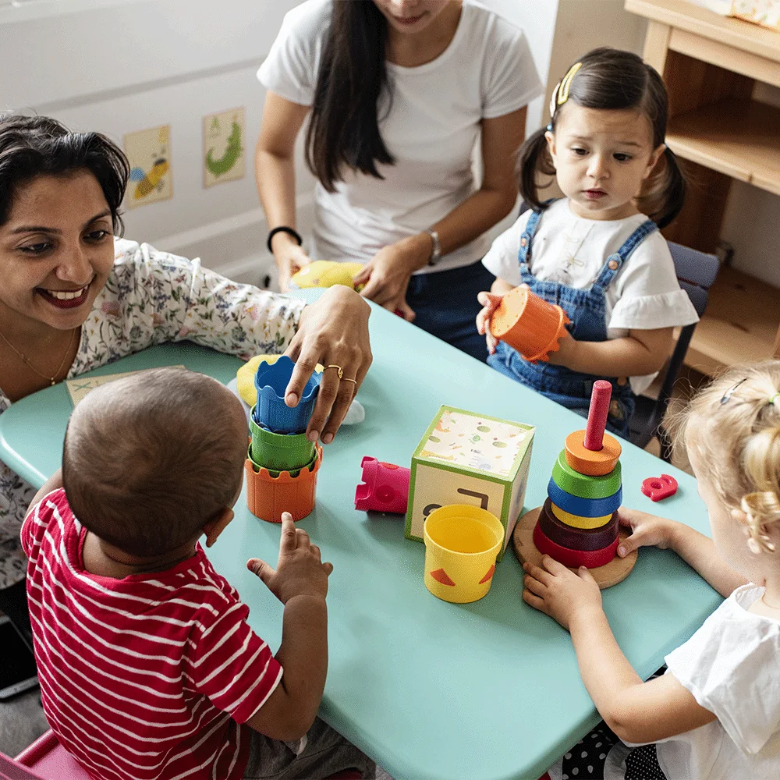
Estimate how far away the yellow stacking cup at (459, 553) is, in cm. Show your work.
Edge pixels: (463, 504), (463, 603)
Actual size ≈ 11.6 cm
Apparent size = 603 − 504 = 99 px
Focal length ≈ 940 px
Depth = focal length × actual size ÷ apparent size = 940 × 11.6 ÷ 99 = 110.1 cm
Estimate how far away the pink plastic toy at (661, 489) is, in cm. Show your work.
Edge pixels: (641, 487), (677, 487)
Actual size ≈ 5.0 cm
Apparent size = 677 − 641 = 36 px
Depth = focal length × actual size ÷ apparent size = 940 × 5.0 ÷ 36 = 130.6 cm
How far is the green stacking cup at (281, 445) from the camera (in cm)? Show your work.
Edge pixels: (250, 432), (314, 452)
Actual size ≈ 8.3 cm
Apparent size = √((314 − 250)² + (452 − 432)²) = 67 px
Depth = focal length × actual size ÷ apparent size = 940 × 8.3 ÷ 67 = 116.4 cm
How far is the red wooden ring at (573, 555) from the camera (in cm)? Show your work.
Edge pixels: (533, 541), (616, 554)
Actual size ≈ 10.2 cm
Apparent size = √((616 − 533)² + (554 − 541)²) = 84 px
Depth = focal length × actual size ÷ apparent size = 940 × 10.2 ÷ 84 = 114.1 cm
